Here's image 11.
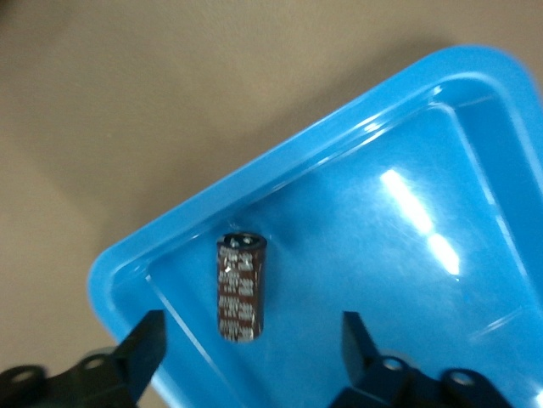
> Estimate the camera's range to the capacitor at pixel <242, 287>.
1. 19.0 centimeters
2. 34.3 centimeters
1
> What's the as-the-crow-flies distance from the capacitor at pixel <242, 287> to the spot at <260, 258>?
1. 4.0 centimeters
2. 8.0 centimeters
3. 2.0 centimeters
3
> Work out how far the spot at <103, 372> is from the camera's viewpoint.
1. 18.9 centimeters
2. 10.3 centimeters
2
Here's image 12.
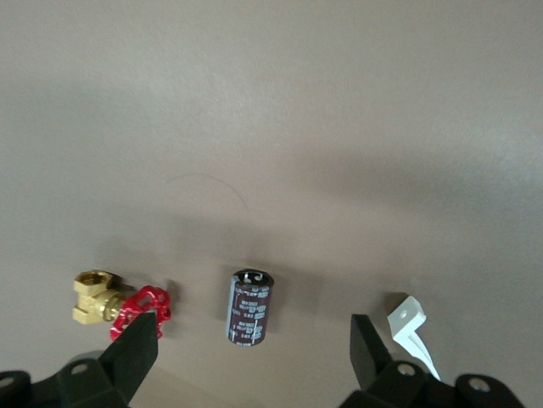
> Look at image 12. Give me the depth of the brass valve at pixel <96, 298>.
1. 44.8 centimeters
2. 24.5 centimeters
2
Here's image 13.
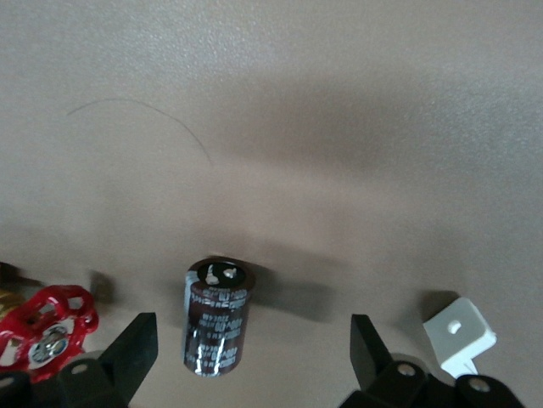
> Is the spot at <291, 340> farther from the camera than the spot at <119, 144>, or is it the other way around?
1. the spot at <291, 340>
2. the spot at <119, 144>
1
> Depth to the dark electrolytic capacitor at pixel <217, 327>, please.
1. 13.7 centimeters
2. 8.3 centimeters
1
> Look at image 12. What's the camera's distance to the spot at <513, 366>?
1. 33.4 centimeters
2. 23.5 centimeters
2
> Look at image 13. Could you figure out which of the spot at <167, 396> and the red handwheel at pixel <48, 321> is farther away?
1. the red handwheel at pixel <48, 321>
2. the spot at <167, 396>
2
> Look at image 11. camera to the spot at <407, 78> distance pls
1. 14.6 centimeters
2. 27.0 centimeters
1
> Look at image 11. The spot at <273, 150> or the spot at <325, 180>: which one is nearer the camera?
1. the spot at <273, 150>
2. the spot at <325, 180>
1
